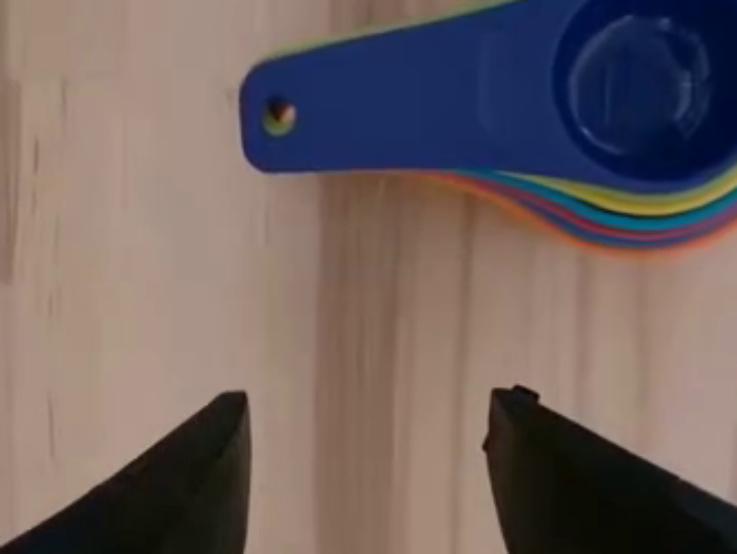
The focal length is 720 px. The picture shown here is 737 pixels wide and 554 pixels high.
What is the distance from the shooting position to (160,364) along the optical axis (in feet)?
0.82

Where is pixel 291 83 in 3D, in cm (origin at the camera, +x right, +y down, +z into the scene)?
(-2.0, -4.9, 18.3)

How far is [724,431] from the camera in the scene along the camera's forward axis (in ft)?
0.83

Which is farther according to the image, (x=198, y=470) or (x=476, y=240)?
(x=476, y=240)

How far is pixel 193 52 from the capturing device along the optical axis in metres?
0.24

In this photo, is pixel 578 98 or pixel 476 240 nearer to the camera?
pixel 578 98

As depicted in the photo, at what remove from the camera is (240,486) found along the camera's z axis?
93 millimetres

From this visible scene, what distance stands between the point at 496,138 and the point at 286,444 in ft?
0.44

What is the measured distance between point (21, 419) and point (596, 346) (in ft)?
0.68

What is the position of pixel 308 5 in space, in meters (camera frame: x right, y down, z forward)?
(-0.021, -0.091, 0.243)

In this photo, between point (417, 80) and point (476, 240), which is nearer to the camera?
point (417, 80)

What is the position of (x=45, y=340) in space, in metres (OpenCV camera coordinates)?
(-0.117, 0.023, 0.250)

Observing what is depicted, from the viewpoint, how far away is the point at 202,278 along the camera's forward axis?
0.25m

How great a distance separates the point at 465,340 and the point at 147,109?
136 mm

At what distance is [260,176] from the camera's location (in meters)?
0.25

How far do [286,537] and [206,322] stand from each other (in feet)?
0.27

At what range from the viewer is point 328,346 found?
0.821ft

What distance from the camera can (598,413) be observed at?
25.2 centimetres

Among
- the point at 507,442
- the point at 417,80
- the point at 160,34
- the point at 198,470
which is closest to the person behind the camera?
the point at 198,470

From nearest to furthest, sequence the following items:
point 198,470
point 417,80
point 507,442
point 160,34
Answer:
point 198,470
point 507,442
point 417,80
point 160,34

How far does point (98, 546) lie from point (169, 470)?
0.055ft

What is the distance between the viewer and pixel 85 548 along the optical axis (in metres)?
0.06

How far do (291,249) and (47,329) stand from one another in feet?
0.31
